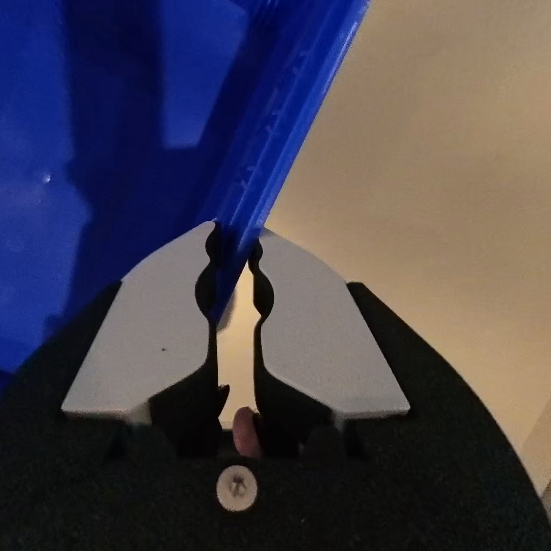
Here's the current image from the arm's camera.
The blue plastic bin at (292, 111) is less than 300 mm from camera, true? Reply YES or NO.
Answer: YES
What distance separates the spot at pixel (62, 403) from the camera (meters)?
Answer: Somewhere near 0.061 m.
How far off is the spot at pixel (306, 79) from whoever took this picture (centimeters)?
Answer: Its depth is about 11.8 cm.
